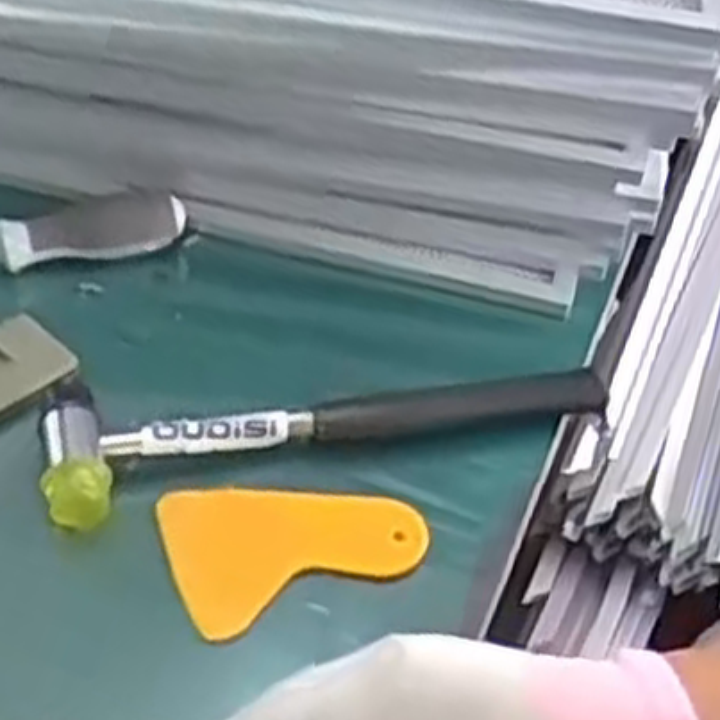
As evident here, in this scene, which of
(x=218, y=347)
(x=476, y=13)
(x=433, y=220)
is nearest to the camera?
(x=476, y=13)

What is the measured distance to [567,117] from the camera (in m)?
0.577

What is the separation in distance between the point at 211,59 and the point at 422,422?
0.185 metres

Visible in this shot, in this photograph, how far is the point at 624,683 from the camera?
0.391 meters

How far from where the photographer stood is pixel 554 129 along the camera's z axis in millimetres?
583

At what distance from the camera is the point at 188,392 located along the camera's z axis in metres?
0.731

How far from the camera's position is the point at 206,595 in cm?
50.4

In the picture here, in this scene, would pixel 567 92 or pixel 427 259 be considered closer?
pixel 567 92

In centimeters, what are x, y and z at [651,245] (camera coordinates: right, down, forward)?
(14.7, -5.8, 65.9)

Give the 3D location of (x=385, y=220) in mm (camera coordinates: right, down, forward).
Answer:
(12, -67, 634)

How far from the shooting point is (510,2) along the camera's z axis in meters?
0.551

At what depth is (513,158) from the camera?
0.594m

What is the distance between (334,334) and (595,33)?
0.223m

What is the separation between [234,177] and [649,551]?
30.5 cm

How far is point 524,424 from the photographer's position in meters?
0.573

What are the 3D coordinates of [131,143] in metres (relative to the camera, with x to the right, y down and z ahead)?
(-0.109, -0.103, 0.639)

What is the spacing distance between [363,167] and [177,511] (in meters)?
0.188

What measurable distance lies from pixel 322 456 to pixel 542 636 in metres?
0.226

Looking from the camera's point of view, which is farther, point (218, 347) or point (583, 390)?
point (218, 347)

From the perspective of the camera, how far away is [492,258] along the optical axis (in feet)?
2.085

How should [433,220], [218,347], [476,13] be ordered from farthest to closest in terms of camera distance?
1. [218,347]
2. [433,220]
3. [476,13]

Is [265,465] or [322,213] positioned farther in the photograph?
[322,213]

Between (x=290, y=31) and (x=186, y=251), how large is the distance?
0.133m
